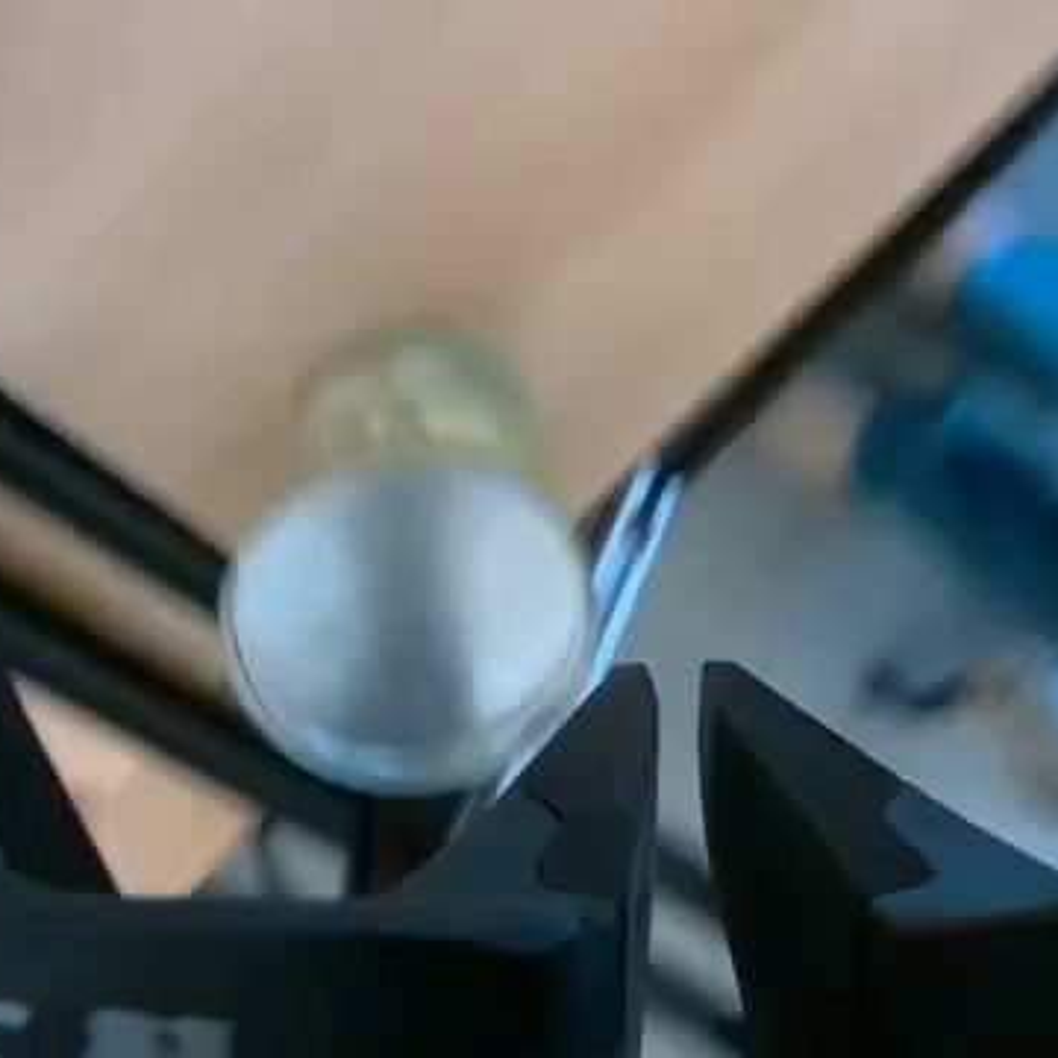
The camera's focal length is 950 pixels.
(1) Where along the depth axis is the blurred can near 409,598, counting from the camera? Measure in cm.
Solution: 17.3 cm
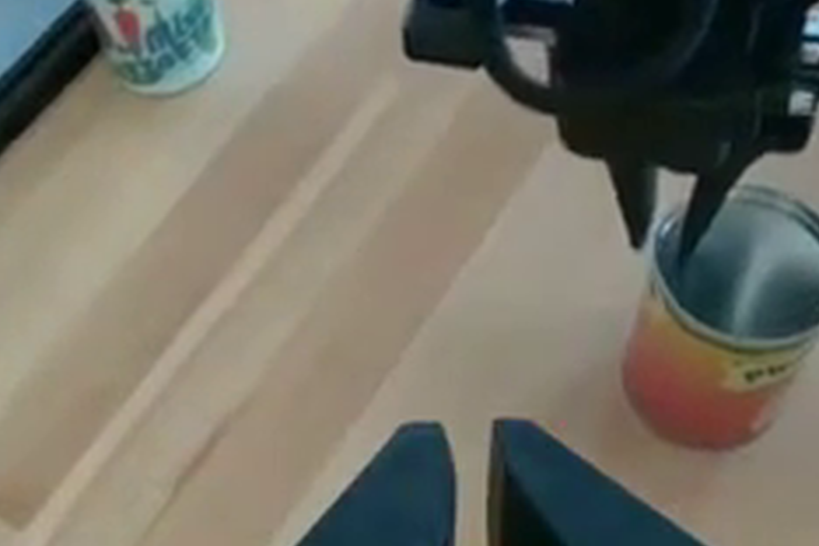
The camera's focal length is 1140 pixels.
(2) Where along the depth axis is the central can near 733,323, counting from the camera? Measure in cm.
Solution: 39.9 cm
